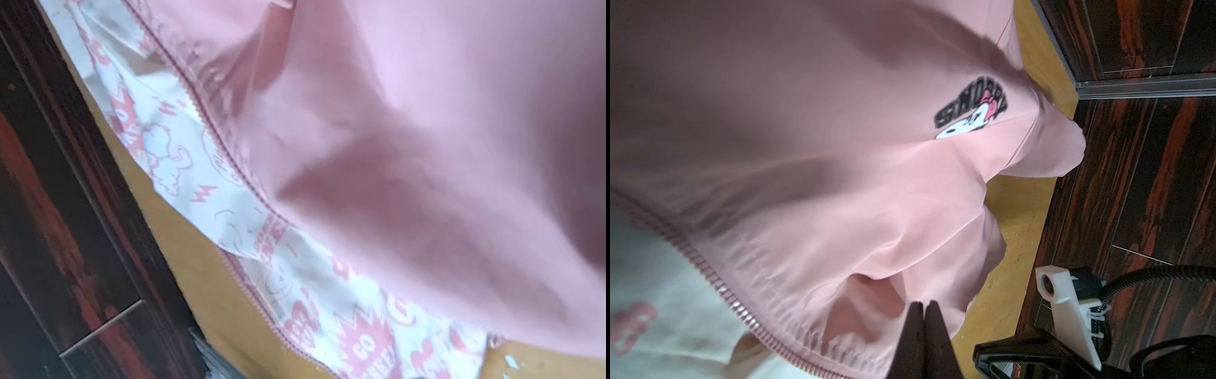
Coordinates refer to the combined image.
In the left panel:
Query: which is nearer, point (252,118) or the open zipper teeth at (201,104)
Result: point (252,118)
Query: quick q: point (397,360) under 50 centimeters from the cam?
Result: yes
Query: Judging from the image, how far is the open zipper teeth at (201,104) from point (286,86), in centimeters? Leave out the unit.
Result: 6.3
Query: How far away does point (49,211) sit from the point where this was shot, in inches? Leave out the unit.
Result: 28.3
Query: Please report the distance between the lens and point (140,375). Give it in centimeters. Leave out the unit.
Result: 80.6
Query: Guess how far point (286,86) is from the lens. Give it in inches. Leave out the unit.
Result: 6.0
